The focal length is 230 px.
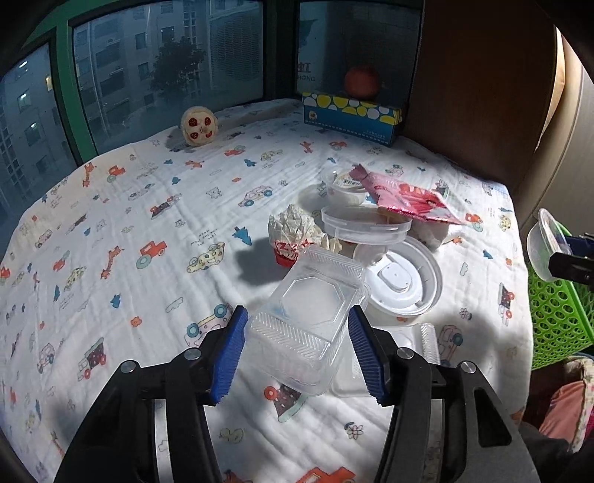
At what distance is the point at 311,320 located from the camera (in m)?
0.140

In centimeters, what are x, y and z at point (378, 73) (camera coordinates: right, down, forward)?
(17.7, -39.0, 35.9)

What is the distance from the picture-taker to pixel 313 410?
137 mm

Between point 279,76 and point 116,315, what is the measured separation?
2.536ft

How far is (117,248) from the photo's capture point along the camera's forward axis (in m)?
0.233

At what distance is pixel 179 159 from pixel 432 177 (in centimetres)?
47.9

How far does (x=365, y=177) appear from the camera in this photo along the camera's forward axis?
0.240 m

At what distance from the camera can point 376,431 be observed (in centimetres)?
12.2

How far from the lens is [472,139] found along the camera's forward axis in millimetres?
334

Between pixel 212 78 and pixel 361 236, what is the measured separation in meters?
0.601

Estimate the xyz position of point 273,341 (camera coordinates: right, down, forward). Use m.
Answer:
(-0.014, 0.054, 0.132)

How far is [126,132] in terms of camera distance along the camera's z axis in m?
0.356

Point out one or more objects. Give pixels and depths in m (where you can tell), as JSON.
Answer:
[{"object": "clear plastic clamshell box", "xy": [312, 297]}, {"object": "blue tissue box", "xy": [353, 115], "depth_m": 0.407}, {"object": "red fruit", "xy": [362, 83], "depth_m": 0.358}, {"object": "round toy", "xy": [199, 127], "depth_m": 0.372}, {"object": "basket", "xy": [557, 319]}]

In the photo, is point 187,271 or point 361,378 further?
point 187,271

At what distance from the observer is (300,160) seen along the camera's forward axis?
0.361m

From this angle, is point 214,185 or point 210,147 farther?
point 210,147

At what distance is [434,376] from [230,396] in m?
0.140

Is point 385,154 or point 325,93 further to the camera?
point 325,93
